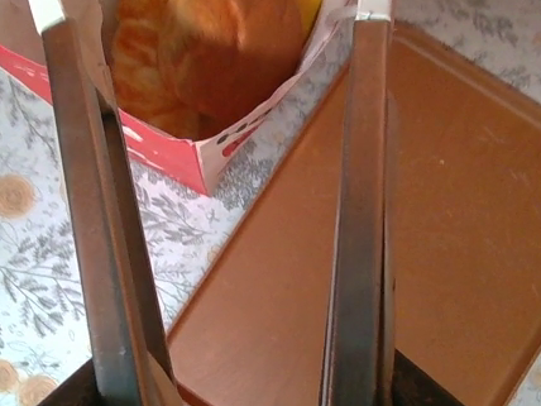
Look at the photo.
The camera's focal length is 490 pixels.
1. What is the depth value of the round brown bun at [228, 33]?
Roughly 26.5 cm from the viewpoint.
2. For this image, determine the depth of point [460, 137].
Looks like 44.6 cm.
3. For this image, determine the depth of point [9, 246].
It's roughly 42.5 cm from the lens.
4. How far from the round brown bun at [228, 33] is point [381, 190]?
Approximately 20.6 cm.
5. Okay, how far behind point [381, 190] does point [489, 71] sit?
37.4 cm.
6. Give the depth of point [455, 321] relative to the camera.
I'd estimate 43.3 cm.
7. Depth reading at point [333, 162]?
About 44.0 cm from the camera.
8. How far back from the lens is point [186, 385]?
I'd say 42.0 cm.
